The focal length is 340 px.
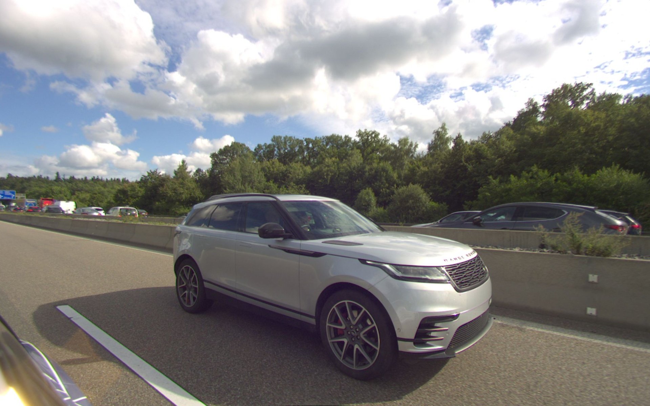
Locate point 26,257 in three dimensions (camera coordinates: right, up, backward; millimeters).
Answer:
(-9308, -1707, -10727)

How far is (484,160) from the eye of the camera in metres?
44.1

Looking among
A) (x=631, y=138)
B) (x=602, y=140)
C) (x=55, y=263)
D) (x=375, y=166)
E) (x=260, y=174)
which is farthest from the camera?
(x=260, y=174)

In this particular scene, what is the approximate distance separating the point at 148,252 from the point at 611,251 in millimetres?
12353

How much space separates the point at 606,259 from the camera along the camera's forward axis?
437cm

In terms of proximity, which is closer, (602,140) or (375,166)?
(602,140)

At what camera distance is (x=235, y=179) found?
60.8 metres

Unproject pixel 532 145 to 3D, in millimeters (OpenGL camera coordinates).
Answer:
(25467, 6485, -40427)

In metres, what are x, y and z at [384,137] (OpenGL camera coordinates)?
(15.23, 14.70, -79.62)

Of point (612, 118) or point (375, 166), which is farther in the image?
point (375, 166)

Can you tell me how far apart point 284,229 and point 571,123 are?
43.0 meters

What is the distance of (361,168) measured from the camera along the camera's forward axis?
57144 mm

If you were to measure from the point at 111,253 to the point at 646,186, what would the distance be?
113 feet

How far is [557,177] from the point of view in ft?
97.1

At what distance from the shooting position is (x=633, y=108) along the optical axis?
3909 centimetres

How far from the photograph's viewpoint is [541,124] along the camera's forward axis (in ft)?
144

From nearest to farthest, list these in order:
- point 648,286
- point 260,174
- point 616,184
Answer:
point 648,286 → point 616,184 → point 260,174

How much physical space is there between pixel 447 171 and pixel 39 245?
4336 cm

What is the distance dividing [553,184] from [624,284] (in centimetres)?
2948

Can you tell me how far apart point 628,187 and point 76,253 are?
113 ft

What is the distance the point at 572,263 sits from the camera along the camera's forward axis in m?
4.59

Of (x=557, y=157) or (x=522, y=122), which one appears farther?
(x=522, y=122)

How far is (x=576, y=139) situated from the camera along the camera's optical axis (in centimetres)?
3388
